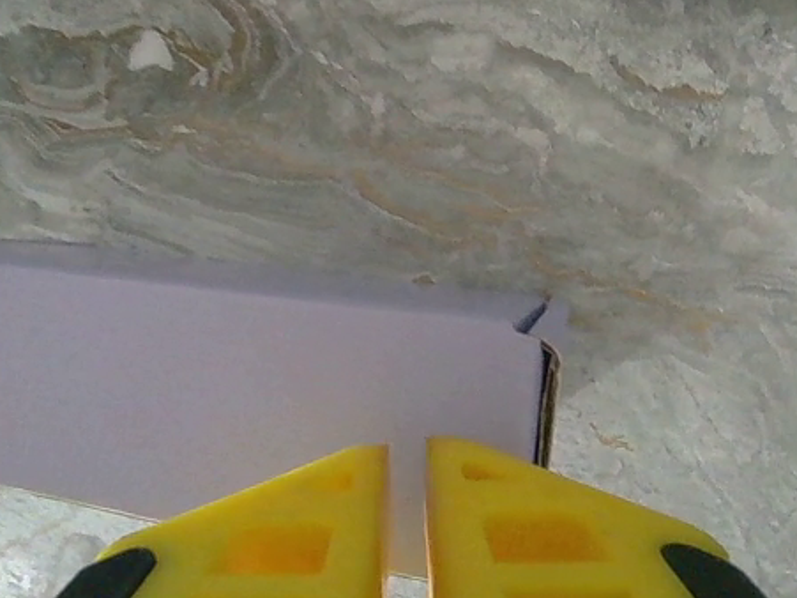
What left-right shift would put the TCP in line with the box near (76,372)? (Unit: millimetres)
Left by 59 mm.
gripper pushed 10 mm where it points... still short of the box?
Yes.
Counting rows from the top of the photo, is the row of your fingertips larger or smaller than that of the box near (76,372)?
Larger.
